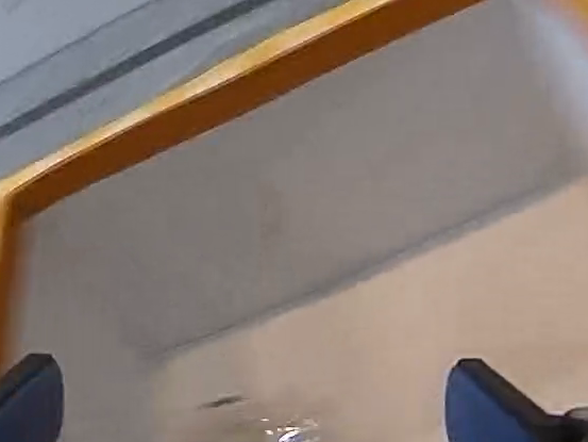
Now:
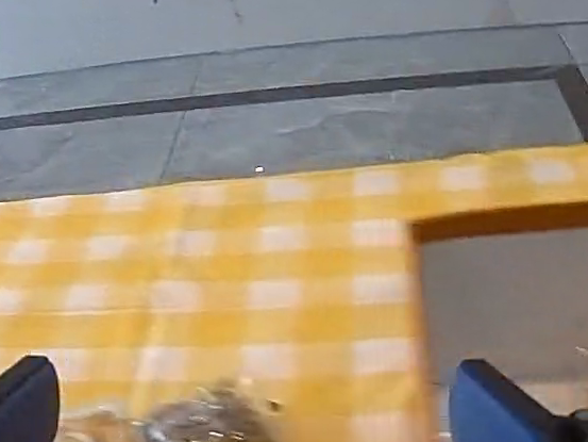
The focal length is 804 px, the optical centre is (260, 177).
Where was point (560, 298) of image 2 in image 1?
[241, 218]
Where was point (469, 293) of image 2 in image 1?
[129, 249]
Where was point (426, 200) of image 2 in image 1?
hidden
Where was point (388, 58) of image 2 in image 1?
out of view
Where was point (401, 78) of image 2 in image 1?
out of view
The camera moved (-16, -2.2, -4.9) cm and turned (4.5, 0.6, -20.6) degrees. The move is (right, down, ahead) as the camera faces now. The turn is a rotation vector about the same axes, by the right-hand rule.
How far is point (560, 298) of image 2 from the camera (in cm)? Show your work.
Match in image 1: (241, 218)
Lens distortion: too large to triangulate
Depth by eye ≈ 35.3 cm
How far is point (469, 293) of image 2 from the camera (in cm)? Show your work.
Match in image 1: (129, 249)
Lens distortion: too large to triangulate
Depth by eye ≈ 35.3 cm
